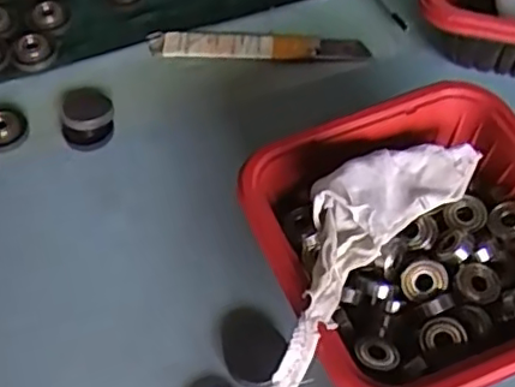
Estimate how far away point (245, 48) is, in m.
0.47
